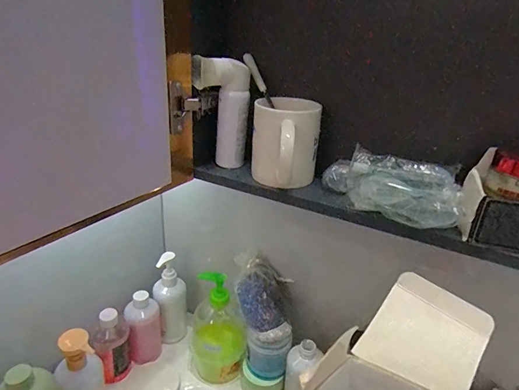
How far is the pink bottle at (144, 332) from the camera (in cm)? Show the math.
Edge pixels: (138, 290), (151, 362)
Physical size ≈ 12.2 cm
Apparent size = √((151 - 138)² + (362 - 290)²) = 73 px
Focal length ≈ 360 px
Distance = focal length × physical size / apparent size = 360 × 12.2 / 73 = 60.2 cm
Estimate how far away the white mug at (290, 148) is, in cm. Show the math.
Edge pixels: (286, 96), (286, 188)
Physical size ≈ 11.0 cm
Apparent size = 188 - 96 = 92 px
Distance = focal length × physical size / apparent size = 360 × 11.0 / 92 = 43.0 cm
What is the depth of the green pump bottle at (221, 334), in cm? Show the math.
Edge pixels: (218, 272), (218, 384)
Physical size ≈ 18.4 cm
Apparent size = 384 - 272 = 112 px
Distance = focal length × physical size / apparent size = 360 × 18.4 / 112 = 59.1 cm
